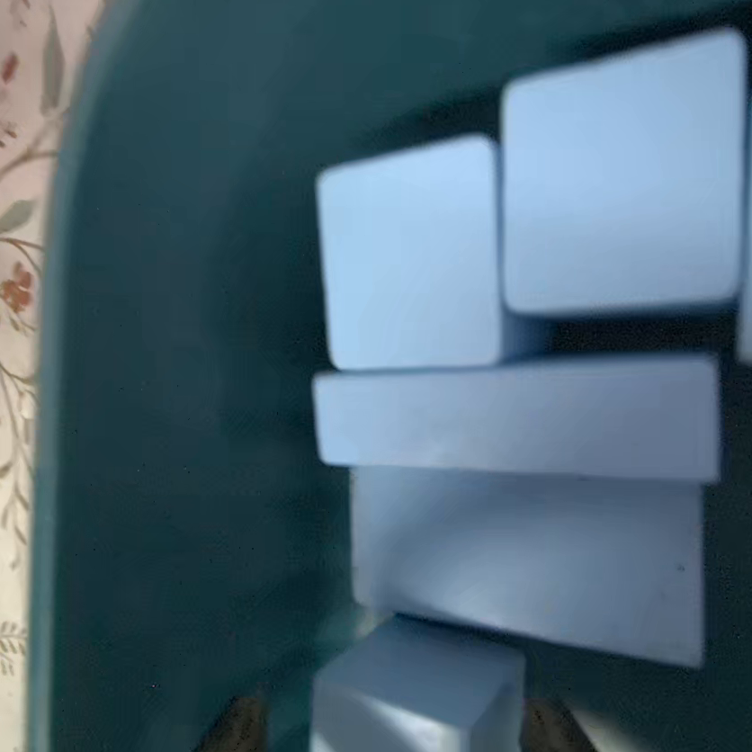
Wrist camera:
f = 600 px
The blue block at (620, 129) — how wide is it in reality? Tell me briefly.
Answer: The span of the blue block at (620, 129) from edge to edge is 29mm.
